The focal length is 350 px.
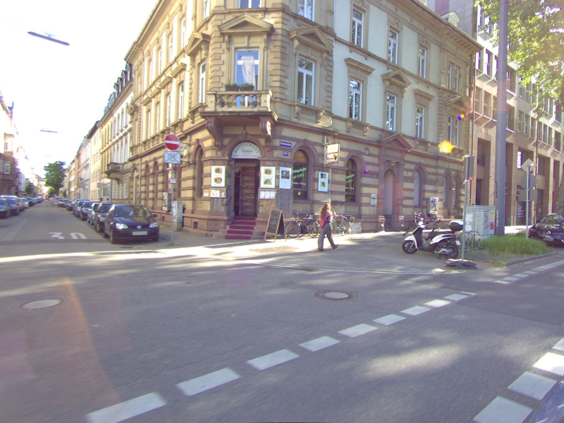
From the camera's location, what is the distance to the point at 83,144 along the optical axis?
227ft

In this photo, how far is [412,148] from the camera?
21014 mm

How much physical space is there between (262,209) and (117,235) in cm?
571

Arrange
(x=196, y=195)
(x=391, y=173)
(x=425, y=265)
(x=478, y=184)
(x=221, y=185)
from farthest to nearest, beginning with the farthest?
(x=478, y=184) > (x=391, y=173) > (x=196, y=195) > (x=221, y=185) > (x=425, y=265)

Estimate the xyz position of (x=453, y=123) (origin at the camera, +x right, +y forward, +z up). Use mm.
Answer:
(12178, 24524, 6005)

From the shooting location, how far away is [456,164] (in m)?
24.6

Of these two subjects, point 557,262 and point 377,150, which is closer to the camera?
point 557,262

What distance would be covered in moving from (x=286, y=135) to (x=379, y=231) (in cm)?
733

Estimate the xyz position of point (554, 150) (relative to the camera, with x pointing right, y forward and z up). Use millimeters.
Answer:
(30489, 38269, 6545)

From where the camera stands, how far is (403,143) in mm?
20489

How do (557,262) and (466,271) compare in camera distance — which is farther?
(557,262)

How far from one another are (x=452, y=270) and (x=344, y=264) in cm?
265

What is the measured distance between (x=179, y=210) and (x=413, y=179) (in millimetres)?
14074

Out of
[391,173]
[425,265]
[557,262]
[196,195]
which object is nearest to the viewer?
[425,265]

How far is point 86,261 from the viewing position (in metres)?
8.77

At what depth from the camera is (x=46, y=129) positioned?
1210 inches

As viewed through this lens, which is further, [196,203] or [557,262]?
[196,203]

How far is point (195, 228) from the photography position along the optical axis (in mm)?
16638

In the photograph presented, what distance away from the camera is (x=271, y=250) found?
1145 cm

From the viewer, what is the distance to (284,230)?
14.4 m

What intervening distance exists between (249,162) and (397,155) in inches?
347

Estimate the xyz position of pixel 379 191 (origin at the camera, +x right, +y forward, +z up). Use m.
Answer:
(5.47, 19.46, 1.10)

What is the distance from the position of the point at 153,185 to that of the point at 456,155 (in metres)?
21.3
